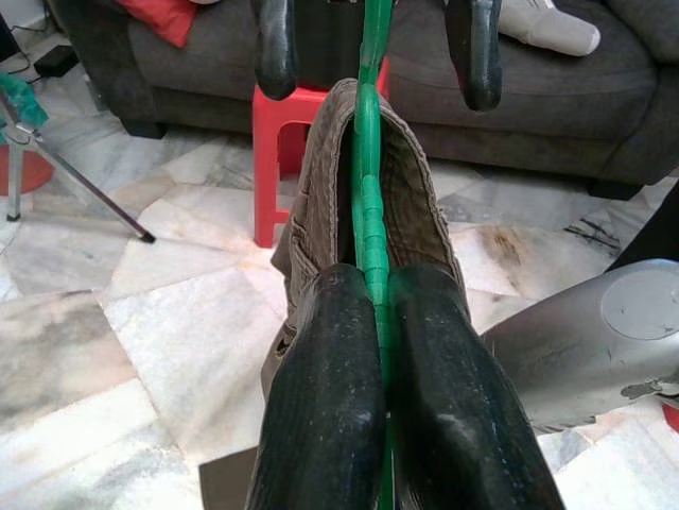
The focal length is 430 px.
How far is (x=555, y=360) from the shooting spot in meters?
0.303

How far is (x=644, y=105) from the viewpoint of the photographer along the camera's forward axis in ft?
3.352

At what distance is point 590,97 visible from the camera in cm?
100.8

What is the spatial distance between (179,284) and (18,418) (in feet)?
1.333

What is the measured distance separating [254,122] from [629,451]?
1.003 m

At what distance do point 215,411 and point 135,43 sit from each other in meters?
0.979

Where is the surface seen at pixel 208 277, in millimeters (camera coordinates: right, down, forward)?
(-341, 58, 1082)

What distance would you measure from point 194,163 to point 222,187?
15.9 cm

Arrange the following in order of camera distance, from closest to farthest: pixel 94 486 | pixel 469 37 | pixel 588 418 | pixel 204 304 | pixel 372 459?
1. pixel 372 459
2. pixel 469 37
3. pixel 588 418
4. pixel 94 486
5. pixel 204 304

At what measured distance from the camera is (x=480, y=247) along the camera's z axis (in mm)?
1147

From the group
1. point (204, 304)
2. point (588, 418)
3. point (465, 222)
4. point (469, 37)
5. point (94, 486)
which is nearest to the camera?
point (469, 37)

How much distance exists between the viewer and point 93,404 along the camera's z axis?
2.804 feet

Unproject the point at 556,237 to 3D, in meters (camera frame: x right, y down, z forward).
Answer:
(0.588, -0.048, 1.183)

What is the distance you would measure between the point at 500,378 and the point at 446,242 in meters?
0.102

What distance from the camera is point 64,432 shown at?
0.816 m

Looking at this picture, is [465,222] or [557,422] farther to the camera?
[465,222]

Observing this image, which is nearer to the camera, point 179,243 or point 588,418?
point 588,418

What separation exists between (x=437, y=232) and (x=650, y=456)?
0.941 m

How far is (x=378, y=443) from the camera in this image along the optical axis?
5.7 cm

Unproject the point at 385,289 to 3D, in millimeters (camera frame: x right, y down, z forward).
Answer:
(8, 7, 87)

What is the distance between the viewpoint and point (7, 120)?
909mm

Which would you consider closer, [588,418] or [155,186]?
[588,418]

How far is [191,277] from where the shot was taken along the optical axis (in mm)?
1079
